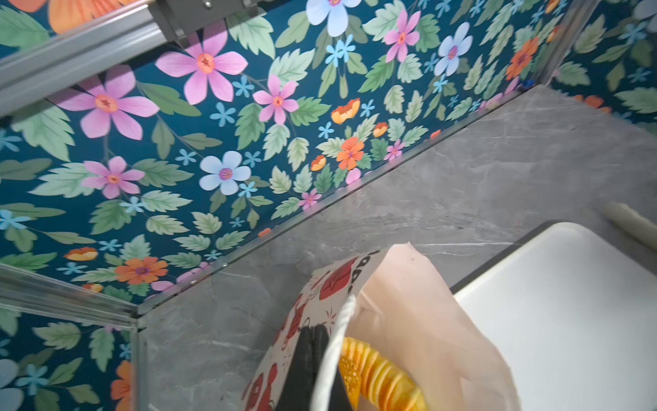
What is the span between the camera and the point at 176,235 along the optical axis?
44.8 cm

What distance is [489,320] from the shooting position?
363 mm

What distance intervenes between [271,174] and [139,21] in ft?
0.894

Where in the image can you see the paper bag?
[305, 309]

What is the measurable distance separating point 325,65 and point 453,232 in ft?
1.225

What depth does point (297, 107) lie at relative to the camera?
38.8cm

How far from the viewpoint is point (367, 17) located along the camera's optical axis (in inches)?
13.50

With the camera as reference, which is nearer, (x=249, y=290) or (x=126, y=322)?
(x=249, y=290)

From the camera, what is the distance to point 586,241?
1.288ft

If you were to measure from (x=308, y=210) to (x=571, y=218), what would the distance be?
20.08 inches

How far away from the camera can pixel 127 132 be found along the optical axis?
300mm

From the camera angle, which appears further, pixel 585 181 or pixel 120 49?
pixel 585 181

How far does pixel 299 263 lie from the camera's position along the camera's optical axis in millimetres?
483

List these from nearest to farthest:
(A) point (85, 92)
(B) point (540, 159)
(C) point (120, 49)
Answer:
(C) point (120, 49) → (A) point (85, 92) → (B) point (540, 159)

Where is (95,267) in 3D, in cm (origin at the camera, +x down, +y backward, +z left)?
(10.0, -41.4, 39.9)

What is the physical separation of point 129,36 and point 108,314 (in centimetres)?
50.2

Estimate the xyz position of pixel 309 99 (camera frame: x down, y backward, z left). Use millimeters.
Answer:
(-173, -389, 11)

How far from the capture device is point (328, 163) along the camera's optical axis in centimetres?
50.8
